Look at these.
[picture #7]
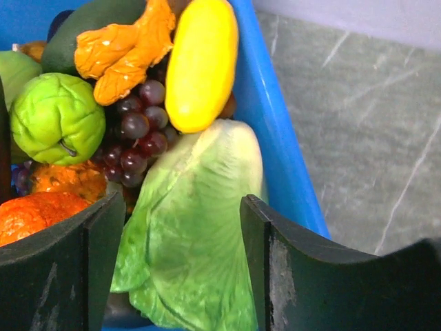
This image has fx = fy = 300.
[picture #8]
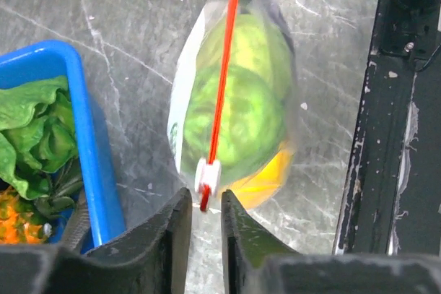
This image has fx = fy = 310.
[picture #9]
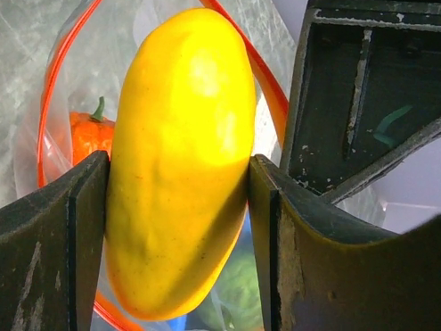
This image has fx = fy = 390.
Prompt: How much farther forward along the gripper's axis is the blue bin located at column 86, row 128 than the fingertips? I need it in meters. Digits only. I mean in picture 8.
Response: 0.154

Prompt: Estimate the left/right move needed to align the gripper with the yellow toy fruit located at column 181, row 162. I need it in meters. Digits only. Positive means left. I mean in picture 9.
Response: -0.001

